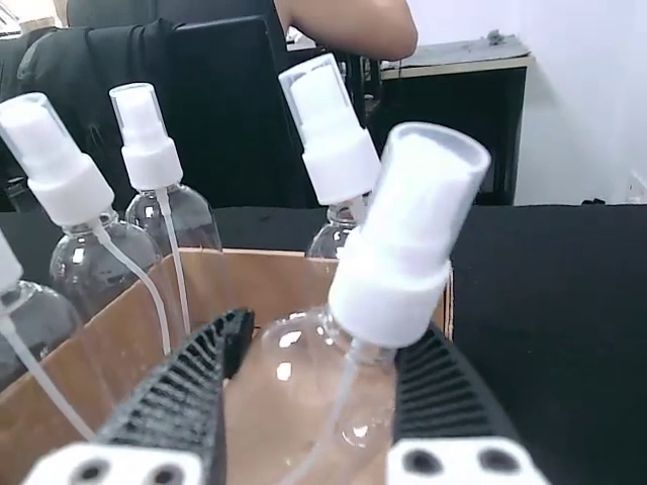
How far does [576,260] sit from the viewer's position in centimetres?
27.2

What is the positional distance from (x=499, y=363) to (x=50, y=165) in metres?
0.198

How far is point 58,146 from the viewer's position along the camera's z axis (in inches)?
5.40

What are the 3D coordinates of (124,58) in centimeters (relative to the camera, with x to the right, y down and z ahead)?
(-22.3, -21.0, 53.8)

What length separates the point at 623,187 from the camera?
5.039 ft

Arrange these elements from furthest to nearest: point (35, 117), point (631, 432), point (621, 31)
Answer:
1. point (621, 31)
2. point (631, 432)
3. point (35, 117)

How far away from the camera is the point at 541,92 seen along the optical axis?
157.5 centimetres

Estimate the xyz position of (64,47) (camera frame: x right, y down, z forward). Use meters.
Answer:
(-0.292, -0.221, 0.535)

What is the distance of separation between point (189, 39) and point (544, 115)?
141.8cm

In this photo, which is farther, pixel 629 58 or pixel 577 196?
pixel 577 196

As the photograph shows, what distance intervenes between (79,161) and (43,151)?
1.1cm

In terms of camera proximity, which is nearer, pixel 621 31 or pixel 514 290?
pixel 514 290

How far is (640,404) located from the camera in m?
0.187

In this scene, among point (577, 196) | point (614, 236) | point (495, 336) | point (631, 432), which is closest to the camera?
point (631, 432)

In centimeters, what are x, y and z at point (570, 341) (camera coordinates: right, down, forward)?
(12.2, 4.9, 22.0)

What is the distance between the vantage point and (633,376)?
0.199 meters

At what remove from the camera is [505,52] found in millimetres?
1407

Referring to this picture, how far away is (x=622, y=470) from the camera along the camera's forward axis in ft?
0.544

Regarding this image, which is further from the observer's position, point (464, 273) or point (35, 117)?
point (464, 273)

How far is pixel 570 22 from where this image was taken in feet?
4.651

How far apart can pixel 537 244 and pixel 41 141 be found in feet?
0.890

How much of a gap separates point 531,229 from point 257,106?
425 mm

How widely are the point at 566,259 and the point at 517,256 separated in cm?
2.7
